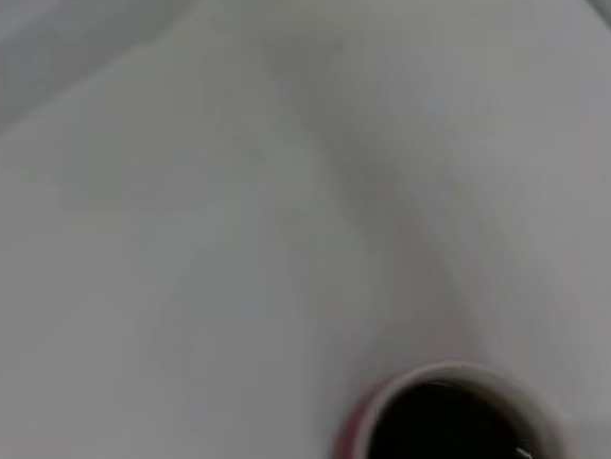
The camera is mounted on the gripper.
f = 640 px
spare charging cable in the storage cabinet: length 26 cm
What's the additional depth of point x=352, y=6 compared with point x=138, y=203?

6.1 centimetres behind.

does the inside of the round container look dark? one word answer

Yes

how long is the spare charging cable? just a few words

26 cm long

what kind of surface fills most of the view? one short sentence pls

It's a plain, pale grey-white surface with soft shadows on it.

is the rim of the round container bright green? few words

No, the rim is whitish.

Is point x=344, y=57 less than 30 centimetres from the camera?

nope

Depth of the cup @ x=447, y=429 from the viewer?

29.5 centimetres.

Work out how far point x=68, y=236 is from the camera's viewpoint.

Looks like 34.9 centimetres.

